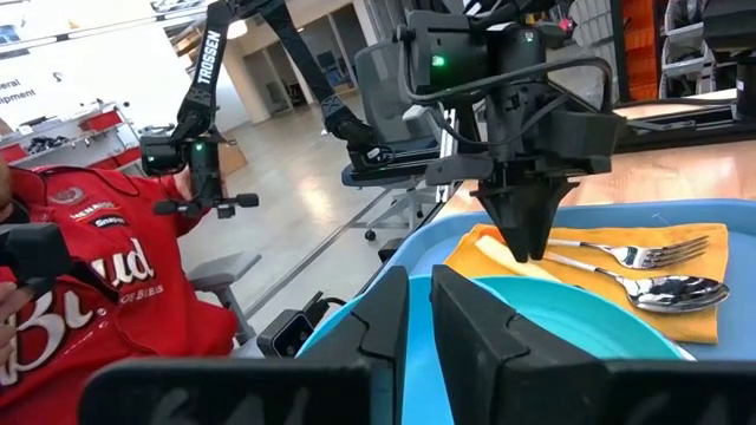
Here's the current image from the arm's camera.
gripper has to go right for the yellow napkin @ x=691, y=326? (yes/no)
Yes.
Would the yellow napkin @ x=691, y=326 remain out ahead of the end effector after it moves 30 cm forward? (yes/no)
No.
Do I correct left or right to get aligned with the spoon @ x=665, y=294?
Right.
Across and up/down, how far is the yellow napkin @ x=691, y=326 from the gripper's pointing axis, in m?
0.203 m right, 0.106 m down.
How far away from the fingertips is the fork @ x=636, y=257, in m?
0.297 m.
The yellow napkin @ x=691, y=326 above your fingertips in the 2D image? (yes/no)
No.
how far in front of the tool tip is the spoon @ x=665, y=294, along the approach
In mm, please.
145 mm.
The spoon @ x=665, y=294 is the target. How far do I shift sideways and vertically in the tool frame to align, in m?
0.200 m right, 0.097 m down.
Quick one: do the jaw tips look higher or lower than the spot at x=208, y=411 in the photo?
Higher.
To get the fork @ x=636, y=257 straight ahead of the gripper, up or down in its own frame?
Down.
